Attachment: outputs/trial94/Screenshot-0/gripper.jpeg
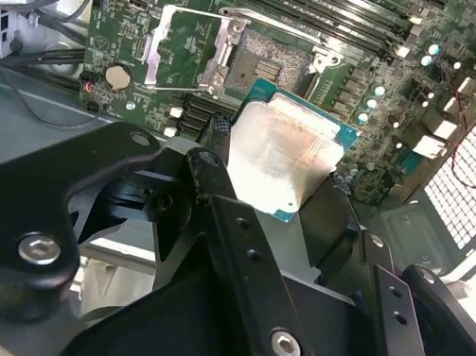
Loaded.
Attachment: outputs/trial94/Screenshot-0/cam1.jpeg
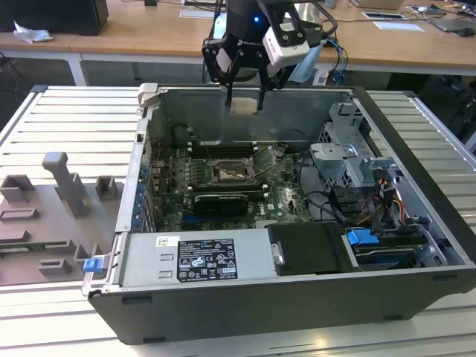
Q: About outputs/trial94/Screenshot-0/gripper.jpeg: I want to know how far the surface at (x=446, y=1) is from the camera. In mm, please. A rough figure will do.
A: 266 mm
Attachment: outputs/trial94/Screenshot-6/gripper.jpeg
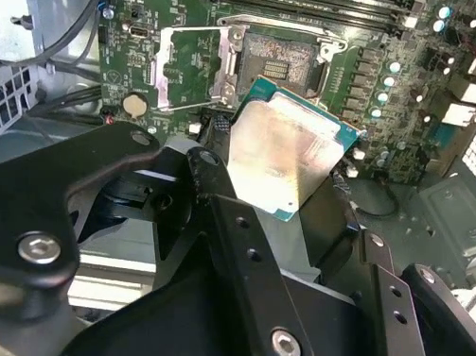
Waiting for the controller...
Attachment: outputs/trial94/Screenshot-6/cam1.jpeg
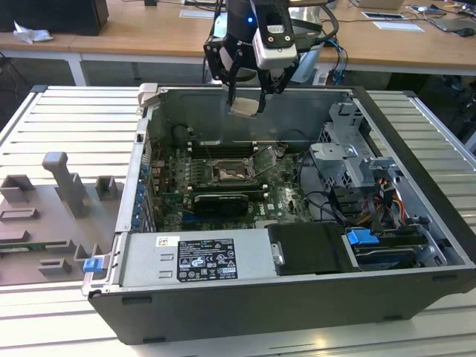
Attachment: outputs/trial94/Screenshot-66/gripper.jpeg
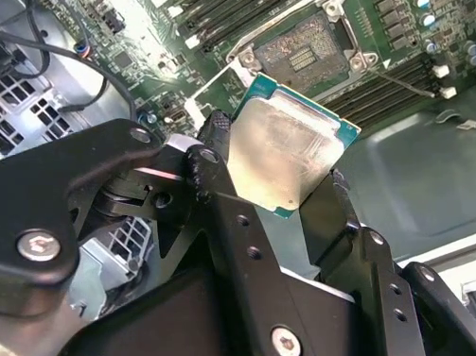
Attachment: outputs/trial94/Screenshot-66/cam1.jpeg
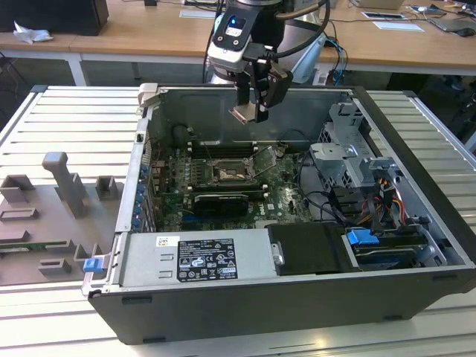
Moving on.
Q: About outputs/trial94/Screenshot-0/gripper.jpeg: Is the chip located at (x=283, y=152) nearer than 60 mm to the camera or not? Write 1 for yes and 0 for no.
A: 0
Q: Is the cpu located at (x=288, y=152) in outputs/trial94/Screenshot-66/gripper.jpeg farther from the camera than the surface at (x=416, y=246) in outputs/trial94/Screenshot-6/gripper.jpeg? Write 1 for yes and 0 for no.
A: 0
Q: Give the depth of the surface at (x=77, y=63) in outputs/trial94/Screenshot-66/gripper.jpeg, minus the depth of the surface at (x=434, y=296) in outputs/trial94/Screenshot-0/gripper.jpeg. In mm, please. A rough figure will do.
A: 214 mm
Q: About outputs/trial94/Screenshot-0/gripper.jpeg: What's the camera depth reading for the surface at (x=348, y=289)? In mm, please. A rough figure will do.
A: 99 mm
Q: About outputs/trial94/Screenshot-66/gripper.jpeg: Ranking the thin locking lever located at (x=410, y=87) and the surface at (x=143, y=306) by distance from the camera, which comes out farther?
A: the thin locking lever located at (x=410, y=87)
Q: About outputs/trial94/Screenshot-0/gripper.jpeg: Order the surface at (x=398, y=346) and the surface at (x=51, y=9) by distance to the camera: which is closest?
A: the surface at (x=398, y=346)
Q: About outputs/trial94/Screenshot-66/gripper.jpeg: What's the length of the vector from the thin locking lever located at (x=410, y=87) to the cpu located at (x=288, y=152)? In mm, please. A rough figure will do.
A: 206 mm
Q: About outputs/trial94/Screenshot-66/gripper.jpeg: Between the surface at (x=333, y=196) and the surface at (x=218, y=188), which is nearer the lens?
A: the surface at (x=218, y=188)
